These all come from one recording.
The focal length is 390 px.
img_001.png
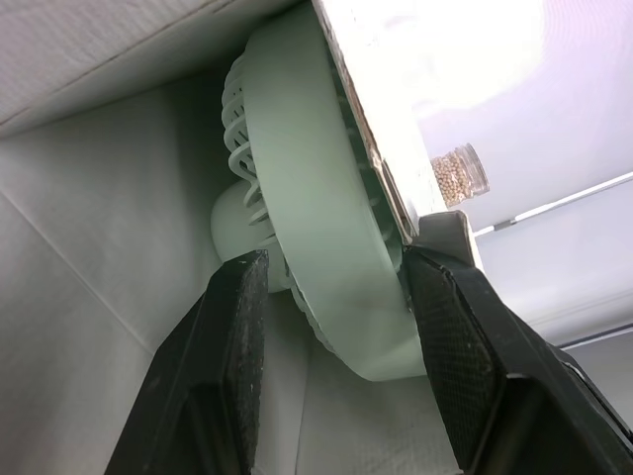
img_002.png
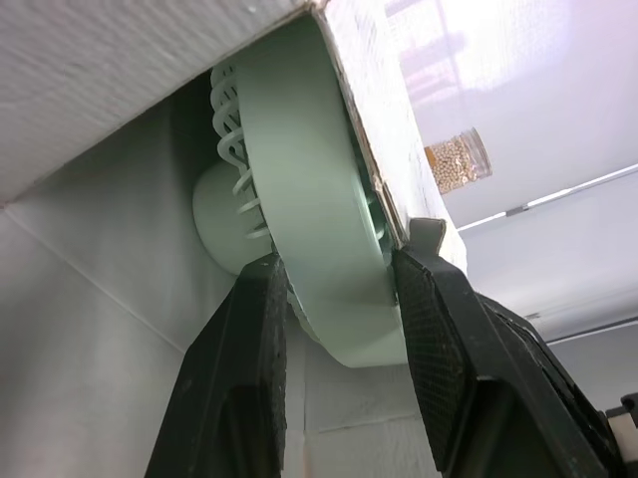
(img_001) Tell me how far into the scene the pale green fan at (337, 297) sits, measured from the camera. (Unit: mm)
98 mm or so.
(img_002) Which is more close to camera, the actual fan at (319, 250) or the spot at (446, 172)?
The actual fan at (319, 250) is closer.
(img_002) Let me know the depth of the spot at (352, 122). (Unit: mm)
Its depth is about 79 mm.
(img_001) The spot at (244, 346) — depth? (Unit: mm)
I'd say 70 mm.
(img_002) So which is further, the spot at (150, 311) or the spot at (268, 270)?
The spot at (150, 311).
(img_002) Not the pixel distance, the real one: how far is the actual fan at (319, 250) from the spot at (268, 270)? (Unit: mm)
They're about 18 mm apart.
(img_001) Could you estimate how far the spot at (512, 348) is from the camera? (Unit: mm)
The spot at (512, 348) sits about 60 mm away.
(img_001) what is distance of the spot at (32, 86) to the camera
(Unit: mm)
About 73 mm.
